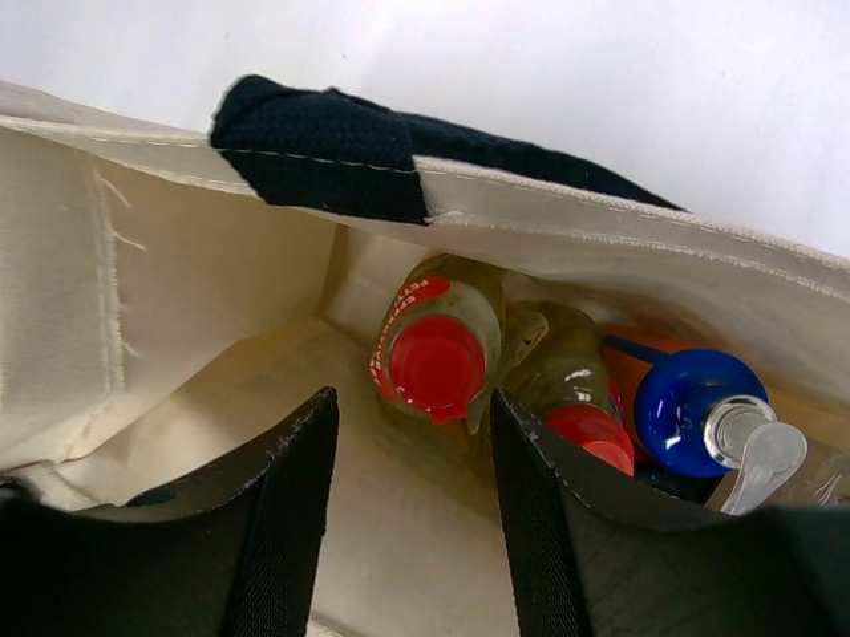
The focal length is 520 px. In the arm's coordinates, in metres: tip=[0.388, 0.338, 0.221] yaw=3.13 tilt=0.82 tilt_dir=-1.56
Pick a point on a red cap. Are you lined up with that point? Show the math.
Red cap: at (432, 358)
Where the gripper would land, going straight down: (412, 393)
Gap right in the picture ≈ 0.006 m
Gap up in the picture ≈ 0.010 m
Picture right, in the arm's axes = (cos(yaw), sin(yaw)) = (cos(3.13), sin(3.13)) = (-1.000, 0.012)
Picture up, in the arm's axes = (-sin(yaw), cos(yaw)) = (-0.012, -1.000)
Move = gap right · picture right + gap up · picture up = 0.006 · (-1.000, 0.012) + 0.010 · (-0.012, -1.000) = (-0.006, -0.010) m
New position = tip + move = (0.388, 0.338) + (-0.006, -0.010) = (0.382, 0.328) m
Length of the move = √((-0.006)² + (-0.010)²) = 0.012 m
Lined up (within 0.02 m)? 0.012 < 0.02, so yes
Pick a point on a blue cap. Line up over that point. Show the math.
Blue cap: at (691, 405)
Where the gripper would land, going straight down: (412, 393)
Gap right in the picture ≈ 0.113 m
Gap up in the picture ≈ -0.016 m
Picture right, in the arm's axes = (cos(yaw), sin(yaw)) = (cos(3.13), sin(3.13)) = (-1.000, 0.012)
Picture up, in the arm's axes = (-sin(yaw), cos(yaw)) = (-0.012, -1.000)
Move = gap right · picture right + gap up · picture up = 0.113 · (-1.000, 0.012) + (-0.016) · (-0.012, -1.000) = (-0.113, 0.017) m
New position = tip + move = (0.388, 0.338) + (-0.113, 0.017) = (0.275, 0.355) m
Length of the move = √((-0.113)² + 0.017²) = 0.114 m
Lined up before moving (within 0.02 m)? 0.114 ≥ 0.02, so no
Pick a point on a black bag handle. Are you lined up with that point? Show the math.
Black bag handle: at (332, 146)
Where the gripper would land, going straight down: (412, 393)
Gap right in the picture ≈ -0.013 m
Gap up in the picture ≈ 0.055 m
Picture right, in the arm's axes = (cos(yaw), sin(yaw)) = (cos(3.13), sin(3.13)) = (-1.000, 0.012)
Picture up, in the arm's axes = (-sin(yaw), cos(yaw)) = (-0.012, -1.000)
Move = gap right · picture right + gap up · picture up = -0.013 · (-1.000, 0.012) + 0.055 · (-0.012, -1.000) = (0.012, -0.055) m
New position = tip + move = (0.388, 0.338) + (0.012, -0.055) = (0.400, 0.283) m
Length of the move = √(0.012² + (-0.055)²) = 0.056 m
Lined up (within 0.02 m)? 0.056 ≥ 0.02, so no
